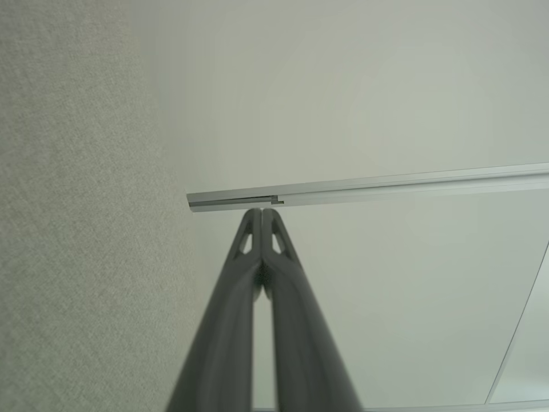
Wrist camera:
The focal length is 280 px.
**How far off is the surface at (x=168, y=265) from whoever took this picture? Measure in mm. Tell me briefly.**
The distance between the lens and the surface at (x=168, y=265) is 324 mm.

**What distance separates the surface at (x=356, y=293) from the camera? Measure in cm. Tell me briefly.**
Looking through the camera, the surface at (x=356, y=293) is about 90.4 cm away.

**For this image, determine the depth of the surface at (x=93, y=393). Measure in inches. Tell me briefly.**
Seen from the camera, the surface at (x=93, y=393) lies at a depth of 7.7 in.

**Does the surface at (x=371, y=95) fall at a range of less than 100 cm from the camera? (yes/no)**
Yes

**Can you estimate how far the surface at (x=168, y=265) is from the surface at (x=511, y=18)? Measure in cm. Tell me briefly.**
The distance separating the surface at (x=511, y=18) and the surface at (x=168, y=265) is roughly 78.8 cm.

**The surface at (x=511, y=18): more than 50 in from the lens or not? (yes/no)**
No

